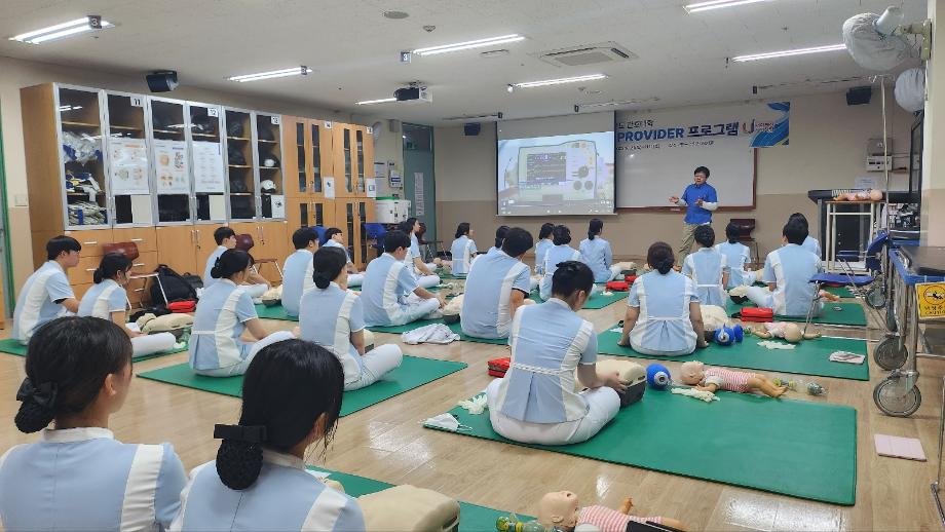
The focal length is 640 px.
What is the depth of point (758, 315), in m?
5.910
